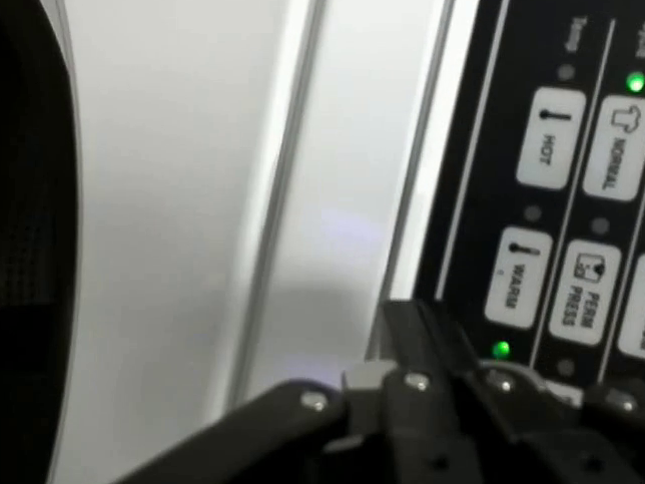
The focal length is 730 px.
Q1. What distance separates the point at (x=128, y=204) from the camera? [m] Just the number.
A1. 0.234

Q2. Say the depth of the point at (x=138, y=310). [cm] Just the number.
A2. 22.9

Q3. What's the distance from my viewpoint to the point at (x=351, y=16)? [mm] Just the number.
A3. 202

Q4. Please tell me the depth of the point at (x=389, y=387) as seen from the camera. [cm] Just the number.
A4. 12.6

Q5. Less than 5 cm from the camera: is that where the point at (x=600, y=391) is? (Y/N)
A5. N

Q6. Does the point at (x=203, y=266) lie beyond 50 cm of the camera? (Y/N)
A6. N

